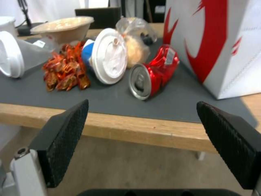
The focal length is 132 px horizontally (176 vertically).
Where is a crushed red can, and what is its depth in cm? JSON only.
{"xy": [153, 72], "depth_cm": 24.2}
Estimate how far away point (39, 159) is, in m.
0.072
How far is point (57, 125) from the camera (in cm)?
8.6
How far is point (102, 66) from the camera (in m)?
0.268
